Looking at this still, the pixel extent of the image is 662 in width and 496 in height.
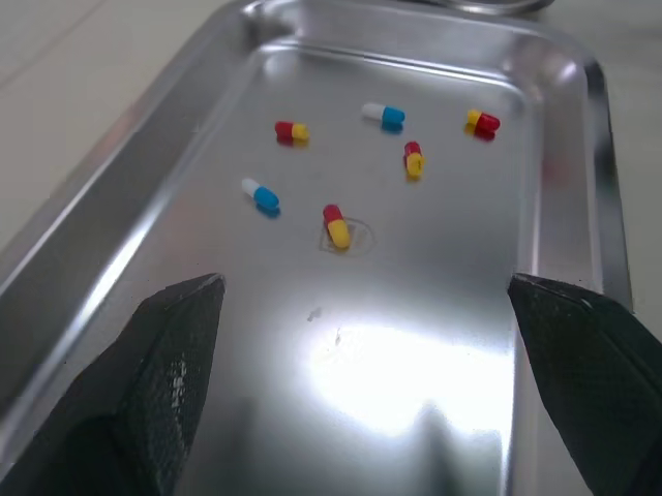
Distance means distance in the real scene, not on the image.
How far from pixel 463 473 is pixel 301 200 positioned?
0.421 feet

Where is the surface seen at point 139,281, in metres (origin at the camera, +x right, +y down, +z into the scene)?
(-0.082, 0.015, 0.168)

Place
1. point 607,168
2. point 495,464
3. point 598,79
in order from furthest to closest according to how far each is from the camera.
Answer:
point 598,79 → point 607,168 → point 495,464

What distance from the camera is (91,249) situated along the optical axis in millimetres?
163

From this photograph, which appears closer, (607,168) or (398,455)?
(398,455)

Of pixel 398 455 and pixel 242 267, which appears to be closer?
pixel 398 455

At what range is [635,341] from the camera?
2.54 inches

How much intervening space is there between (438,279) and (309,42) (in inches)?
6.88

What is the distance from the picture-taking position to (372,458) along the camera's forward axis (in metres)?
0.131

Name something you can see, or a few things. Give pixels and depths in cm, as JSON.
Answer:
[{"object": "red-yellow capsule", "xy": [338, 226], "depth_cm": 17.9}]

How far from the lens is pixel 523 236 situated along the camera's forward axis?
0.579ft

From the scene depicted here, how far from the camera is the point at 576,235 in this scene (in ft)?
0.514

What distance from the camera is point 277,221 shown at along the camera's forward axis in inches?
7.36

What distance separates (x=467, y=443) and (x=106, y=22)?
0.341 metres

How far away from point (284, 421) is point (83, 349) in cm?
8.1

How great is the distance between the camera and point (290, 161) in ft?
0.684

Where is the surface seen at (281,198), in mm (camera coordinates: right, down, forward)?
(-26, -23, 195)

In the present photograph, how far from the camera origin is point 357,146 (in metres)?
0.215
